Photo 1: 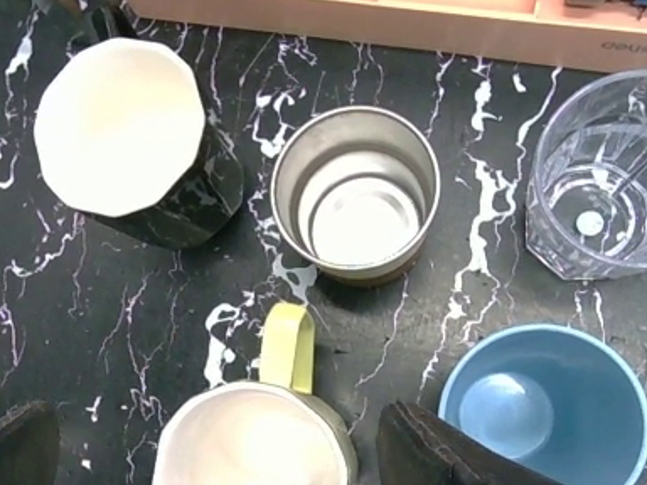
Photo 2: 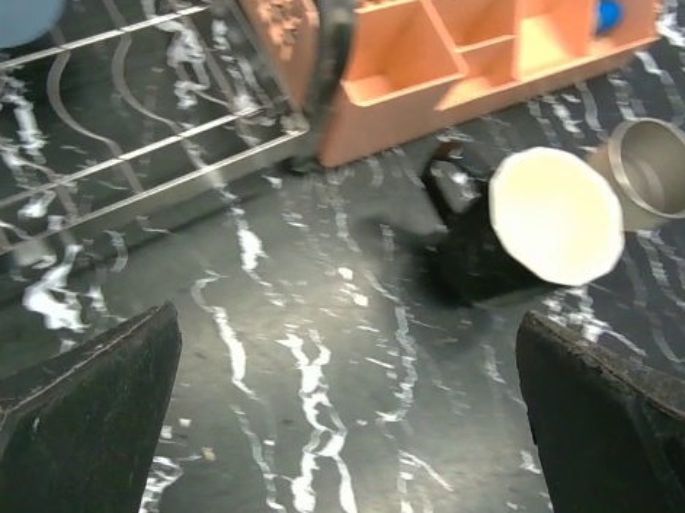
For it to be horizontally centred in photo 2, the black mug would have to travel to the left.
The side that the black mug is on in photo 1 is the left.
